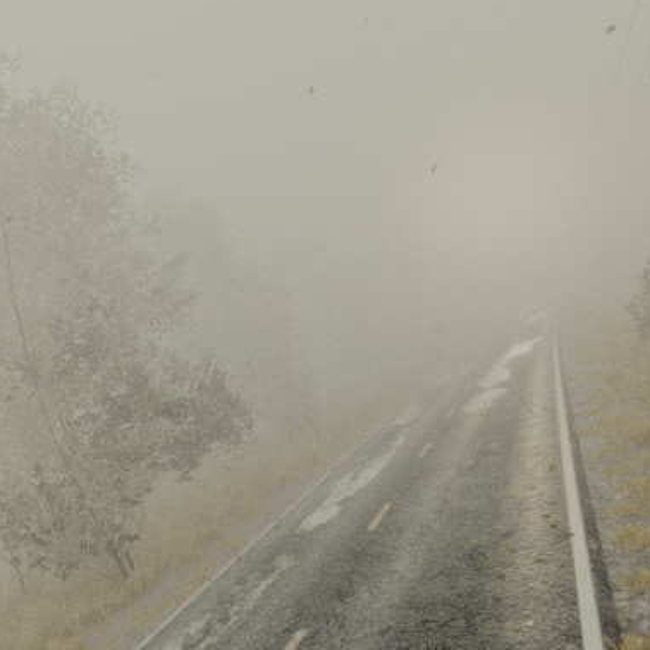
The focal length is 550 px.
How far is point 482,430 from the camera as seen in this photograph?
1663 cm

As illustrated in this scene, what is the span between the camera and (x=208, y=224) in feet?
109

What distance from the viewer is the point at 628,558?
7775 mm

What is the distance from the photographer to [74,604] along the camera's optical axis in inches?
512

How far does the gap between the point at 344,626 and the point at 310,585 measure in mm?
1877

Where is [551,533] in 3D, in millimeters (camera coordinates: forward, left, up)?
(8782, -3212, -3051)

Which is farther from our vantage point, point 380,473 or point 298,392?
point 298,392

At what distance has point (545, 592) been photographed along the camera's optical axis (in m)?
7.22

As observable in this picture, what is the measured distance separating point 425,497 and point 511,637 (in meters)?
5.68

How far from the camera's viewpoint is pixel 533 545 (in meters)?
8.53

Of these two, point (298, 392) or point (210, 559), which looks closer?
point (210, 559)

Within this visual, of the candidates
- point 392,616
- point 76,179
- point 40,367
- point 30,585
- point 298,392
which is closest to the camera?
point 392,616

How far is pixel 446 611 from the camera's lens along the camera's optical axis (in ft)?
24.2

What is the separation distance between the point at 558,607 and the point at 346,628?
262cm

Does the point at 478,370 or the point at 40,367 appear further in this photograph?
the point at 478,370

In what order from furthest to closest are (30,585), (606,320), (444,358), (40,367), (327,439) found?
(444,358), (606,320), (327,439), (30,585), (40,367)

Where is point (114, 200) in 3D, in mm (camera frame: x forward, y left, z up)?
(18103, 7380, 4332)

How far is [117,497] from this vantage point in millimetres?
13905

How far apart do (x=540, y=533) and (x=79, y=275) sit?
13421 millimetres

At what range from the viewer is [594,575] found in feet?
24.2

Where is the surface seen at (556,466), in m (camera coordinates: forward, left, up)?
(11.72, -4.40, -2.76)

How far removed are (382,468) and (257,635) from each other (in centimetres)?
834
